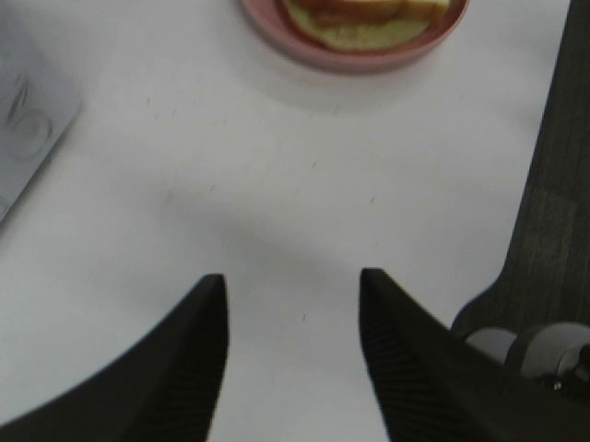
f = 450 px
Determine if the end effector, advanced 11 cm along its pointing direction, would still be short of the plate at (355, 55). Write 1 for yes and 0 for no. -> 1
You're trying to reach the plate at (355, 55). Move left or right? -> right
